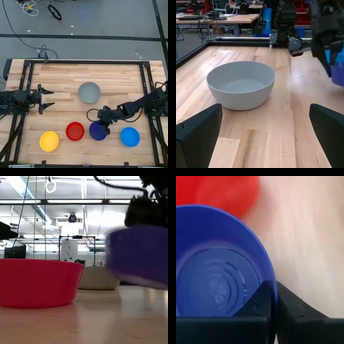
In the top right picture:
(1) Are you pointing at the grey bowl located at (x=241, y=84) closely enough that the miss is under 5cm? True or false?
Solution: False.
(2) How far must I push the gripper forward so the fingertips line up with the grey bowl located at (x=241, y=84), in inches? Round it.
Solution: 12in.
